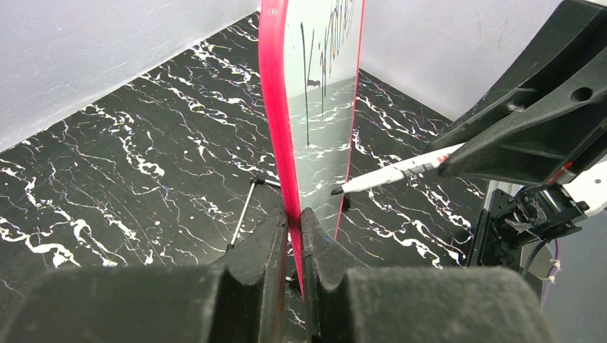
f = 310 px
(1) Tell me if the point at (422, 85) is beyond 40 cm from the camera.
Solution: yes
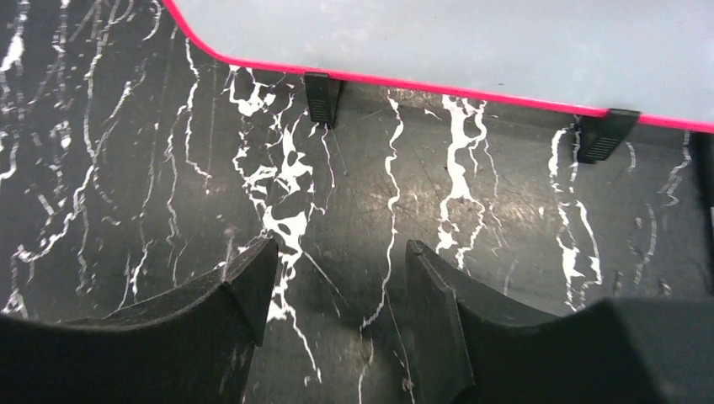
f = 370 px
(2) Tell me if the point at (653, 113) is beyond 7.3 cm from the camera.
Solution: yes
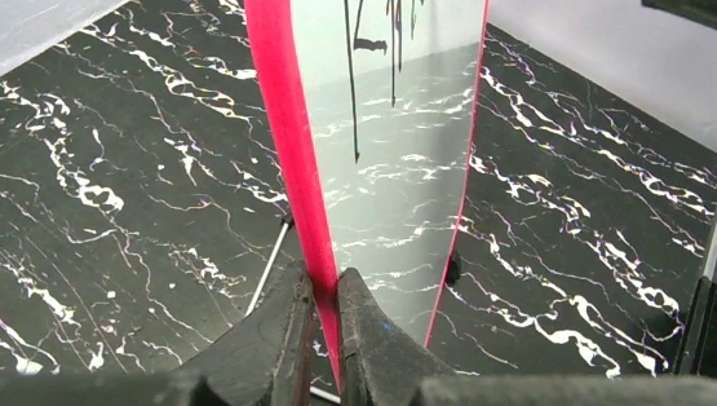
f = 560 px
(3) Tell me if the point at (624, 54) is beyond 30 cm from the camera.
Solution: yes
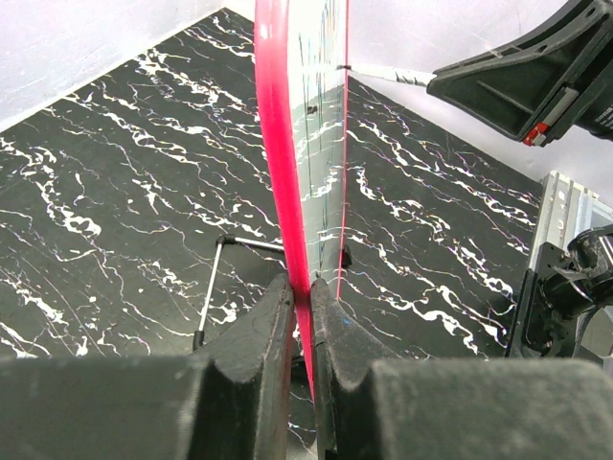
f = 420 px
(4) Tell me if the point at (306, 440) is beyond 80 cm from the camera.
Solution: no
